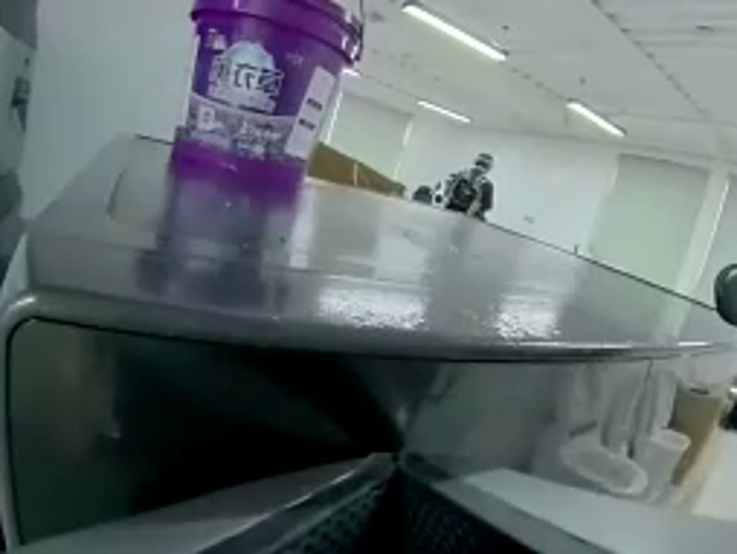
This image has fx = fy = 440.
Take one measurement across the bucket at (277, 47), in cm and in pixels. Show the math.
Real span ≈ 13.0 cm
Opposite edges: (199, 46), (343, 67)
Span in pixels = sqrt((343 - 199)^2 + (67 - 46)^2) = 146 px
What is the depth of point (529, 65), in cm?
429.0
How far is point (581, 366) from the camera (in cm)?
13.3
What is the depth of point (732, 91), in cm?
316.0
